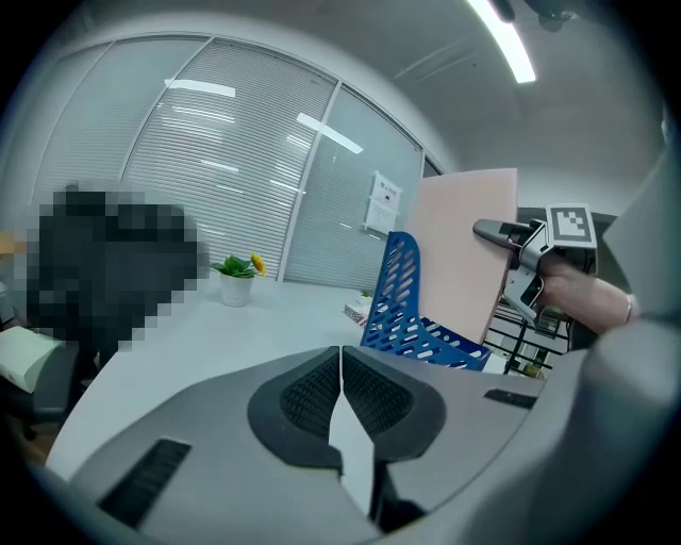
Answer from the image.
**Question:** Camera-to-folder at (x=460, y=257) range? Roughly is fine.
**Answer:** 9 inches.

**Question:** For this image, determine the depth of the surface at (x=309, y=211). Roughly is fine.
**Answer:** 38 inches.

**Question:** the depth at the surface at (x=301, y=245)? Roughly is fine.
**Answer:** 39 inches.

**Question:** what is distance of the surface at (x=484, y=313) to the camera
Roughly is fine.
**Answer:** 7 inches.

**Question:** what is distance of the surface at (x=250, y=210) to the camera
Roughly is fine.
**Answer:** 31 inches.

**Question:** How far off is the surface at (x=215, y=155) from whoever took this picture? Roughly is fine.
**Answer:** 24 inches.

